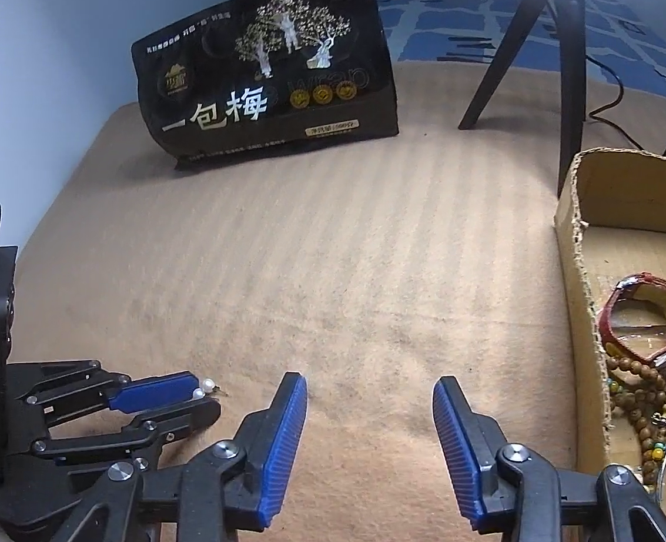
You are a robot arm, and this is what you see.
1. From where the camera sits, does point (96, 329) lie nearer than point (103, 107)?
Yes
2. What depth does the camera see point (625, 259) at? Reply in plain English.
17.8 centimeters, roughly.
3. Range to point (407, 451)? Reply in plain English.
Around 16.2 centimeters.
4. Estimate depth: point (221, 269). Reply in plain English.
About 26.3 centimeters from the camera.
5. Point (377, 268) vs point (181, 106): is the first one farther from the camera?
No
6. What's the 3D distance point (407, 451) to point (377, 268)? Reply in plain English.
Around 11.4 centimeters.
